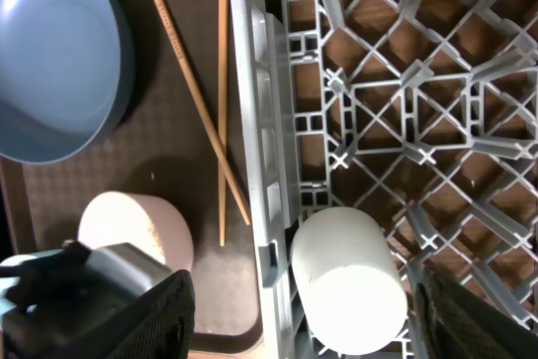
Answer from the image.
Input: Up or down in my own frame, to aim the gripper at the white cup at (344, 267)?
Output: To aim directly at the white cup at (344, 267), the end effector must shift, in its own frame, down.
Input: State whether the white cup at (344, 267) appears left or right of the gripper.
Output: With respect to the fingers, the white cup at (344, 267) is located on the right.
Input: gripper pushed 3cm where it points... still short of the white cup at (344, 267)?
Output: Yes.
